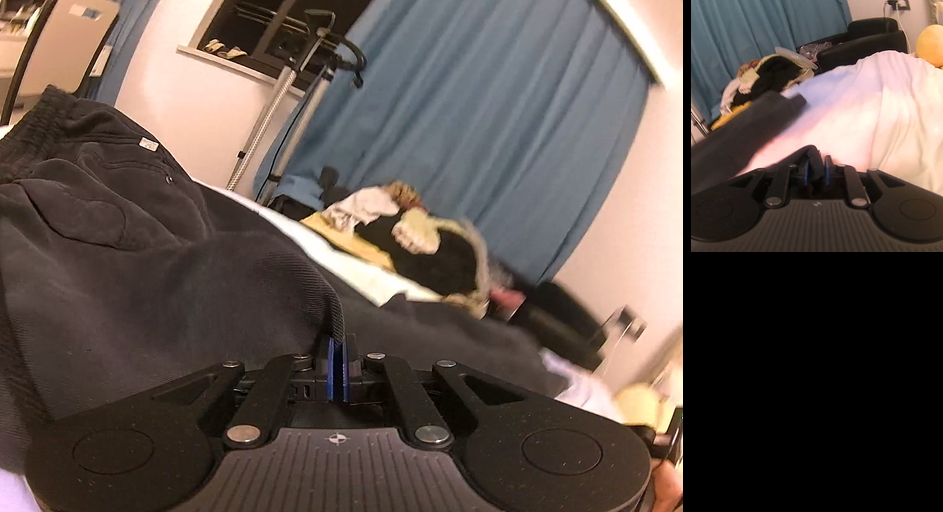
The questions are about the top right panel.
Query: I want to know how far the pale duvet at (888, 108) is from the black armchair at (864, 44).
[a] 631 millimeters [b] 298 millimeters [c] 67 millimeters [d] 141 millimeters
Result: a
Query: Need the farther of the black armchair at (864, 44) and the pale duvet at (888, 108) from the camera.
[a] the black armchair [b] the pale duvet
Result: a
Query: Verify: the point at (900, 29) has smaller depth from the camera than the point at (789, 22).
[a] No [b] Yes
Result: b
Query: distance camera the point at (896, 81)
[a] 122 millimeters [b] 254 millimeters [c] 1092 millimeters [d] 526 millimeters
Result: b
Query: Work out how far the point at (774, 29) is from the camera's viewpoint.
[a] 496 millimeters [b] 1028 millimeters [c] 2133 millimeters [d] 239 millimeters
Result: b
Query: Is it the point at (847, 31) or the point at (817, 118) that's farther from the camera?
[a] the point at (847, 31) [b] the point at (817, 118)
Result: a
